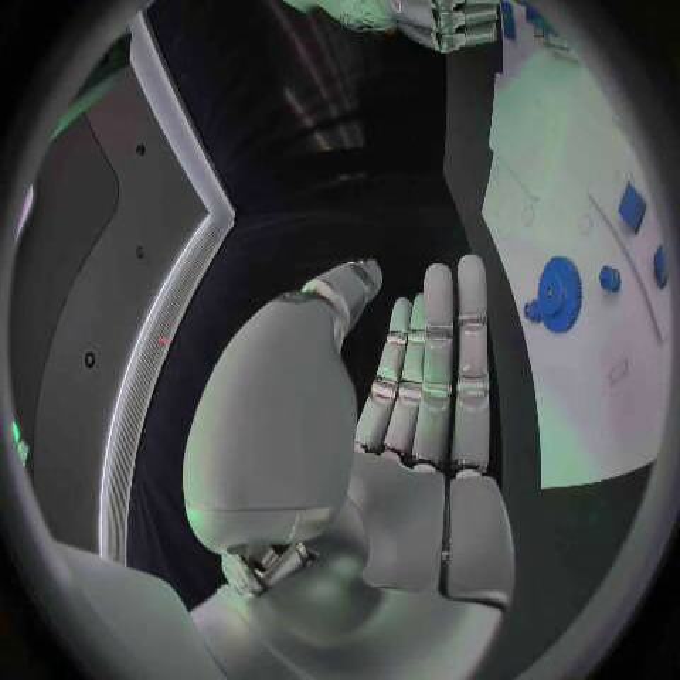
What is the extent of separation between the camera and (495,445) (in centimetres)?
26.1

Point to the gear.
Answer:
[560,296]
